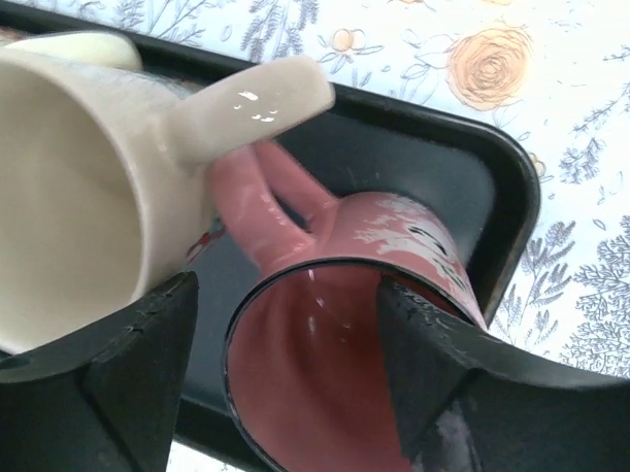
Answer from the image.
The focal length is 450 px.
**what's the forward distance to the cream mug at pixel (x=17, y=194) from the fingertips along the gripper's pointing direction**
about 3.2 cm

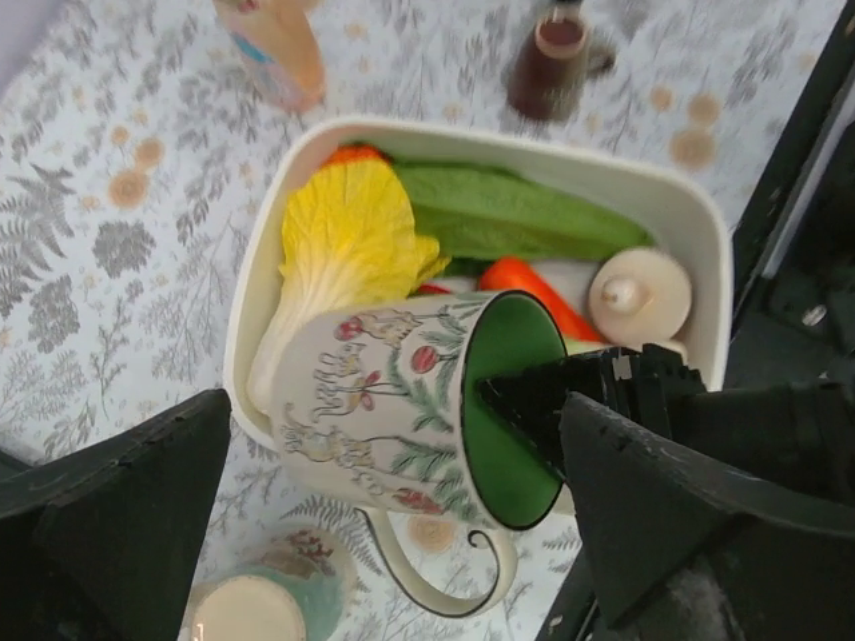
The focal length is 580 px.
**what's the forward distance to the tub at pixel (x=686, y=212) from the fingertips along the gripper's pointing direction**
about 26.9 cm

